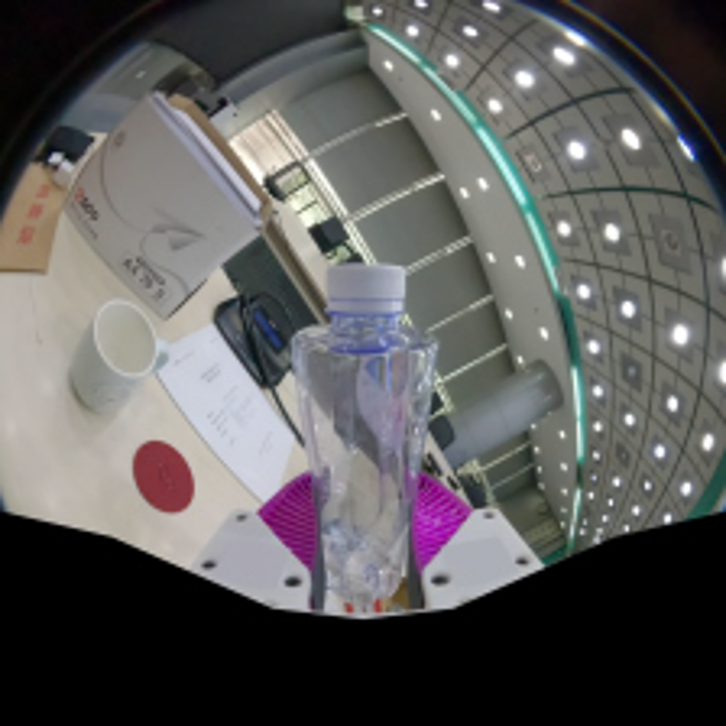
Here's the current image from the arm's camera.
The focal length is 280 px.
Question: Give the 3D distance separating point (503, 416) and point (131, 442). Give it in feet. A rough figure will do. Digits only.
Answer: 16

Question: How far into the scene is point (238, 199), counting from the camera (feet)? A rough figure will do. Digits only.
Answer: 1

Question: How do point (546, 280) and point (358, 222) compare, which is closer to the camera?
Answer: point (546, 280)

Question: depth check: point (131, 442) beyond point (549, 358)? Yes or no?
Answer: no

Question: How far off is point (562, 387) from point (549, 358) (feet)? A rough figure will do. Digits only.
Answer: 2

